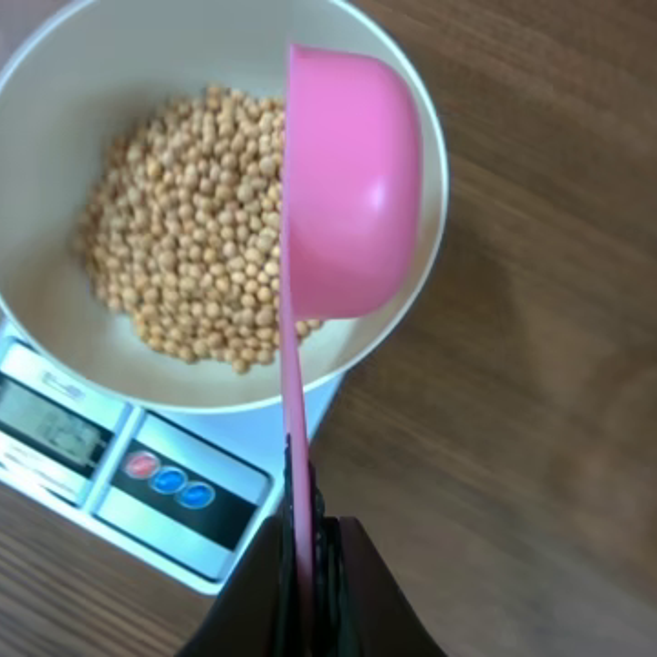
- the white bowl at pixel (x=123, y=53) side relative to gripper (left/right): Left.
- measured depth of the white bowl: 239 mm.
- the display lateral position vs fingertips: 135 mm to the left.
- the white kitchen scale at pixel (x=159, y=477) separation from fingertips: 190 mm.
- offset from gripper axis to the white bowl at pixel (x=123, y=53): 79 mm to the left / 73 mm up.
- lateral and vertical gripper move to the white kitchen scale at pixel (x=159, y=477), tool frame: 71 mm to the left / 102 mm down.
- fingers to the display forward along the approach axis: 160 mm.
